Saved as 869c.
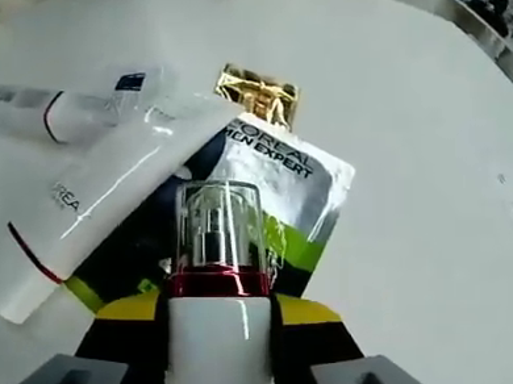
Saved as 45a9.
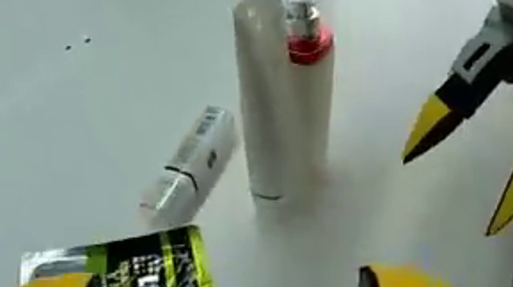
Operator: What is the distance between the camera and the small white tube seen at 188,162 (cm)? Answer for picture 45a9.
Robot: 30.9 cm
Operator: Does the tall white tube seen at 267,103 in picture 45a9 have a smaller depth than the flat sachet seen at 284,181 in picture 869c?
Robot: no
